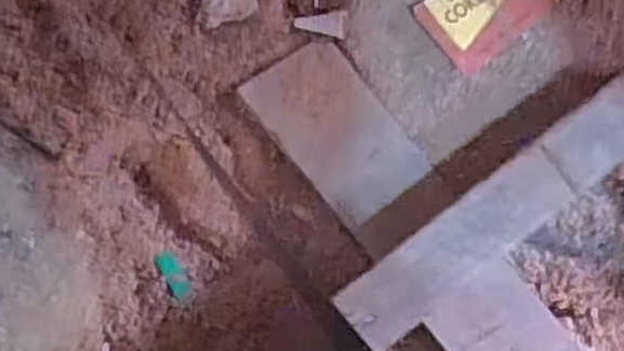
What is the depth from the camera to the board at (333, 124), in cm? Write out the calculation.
Edges: (277, 61), (391, 201)
Actual span across the view: about 10.8 cm
Span in pixels = sqrt((391 - 277)^2 + (201 - 61)^2) = 181 px
Focal length: about 840 px
Distance from the camera = focal length * actual span / span in pixels = 840 * 10.8 / 181 = 50.1 cm
